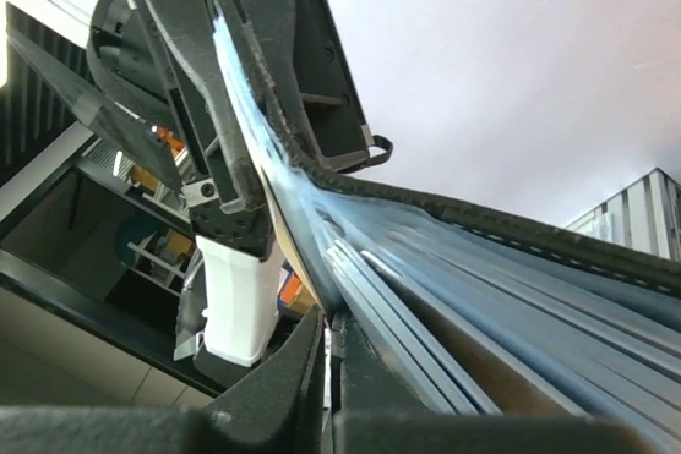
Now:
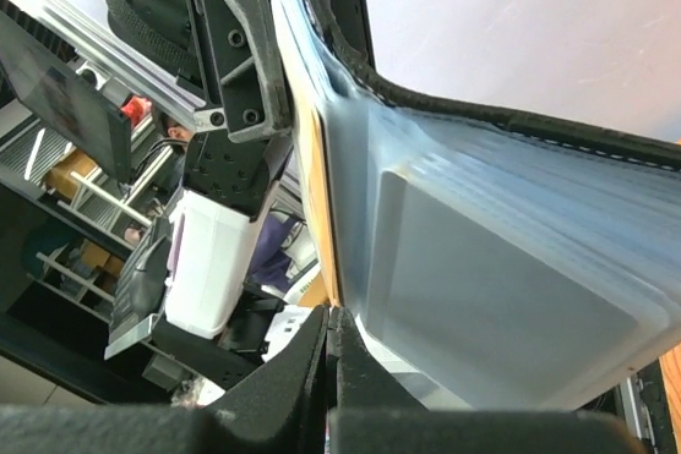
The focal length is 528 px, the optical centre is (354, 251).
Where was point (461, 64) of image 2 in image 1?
[501, 57]
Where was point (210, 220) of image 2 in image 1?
[224, 262]
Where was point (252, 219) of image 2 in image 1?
[262, 260]
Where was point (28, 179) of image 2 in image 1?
[116, 174]
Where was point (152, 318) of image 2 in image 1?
[199, 337]
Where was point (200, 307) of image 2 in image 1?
[233, 339]
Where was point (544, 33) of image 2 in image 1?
[592, 17]
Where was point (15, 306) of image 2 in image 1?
[112, 293]
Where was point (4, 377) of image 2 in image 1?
[107, 359]
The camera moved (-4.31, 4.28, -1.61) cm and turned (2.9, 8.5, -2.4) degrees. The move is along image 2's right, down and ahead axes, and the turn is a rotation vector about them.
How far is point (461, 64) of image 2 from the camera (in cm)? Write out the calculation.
Match in image 1: (501, 57)
Lens distortion: small
Without the rotation = (501, 57) rotated by (-2.9, -8.5, 2.4) degrees = (425, 97)
Disparity in x = 425 − 461 = -36 px
Pixels from centre = 425 − 354 = 71 px
Depth = (focal length × move right − pixels from centre × move ahead) ÷ disparity = (528 × (-4.31) − 71 × (-1.61)) ÷ (-36) = (-2275.68 − (-114.31)) ÷ (-36) = -2161.37 ÷ (-36) = 60.0 cm
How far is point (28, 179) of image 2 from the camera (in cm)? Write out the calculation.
Match in image 1: (116, 174)
Lens distortion: small
Without the rotation = (116, 174) rotated by (-2.9, -8.5, 2.4) degrees = (20, 184)
Disparity in x = 20 − 28 = -8 px, too small to triangulate
Depth ≈ 403.8 cm
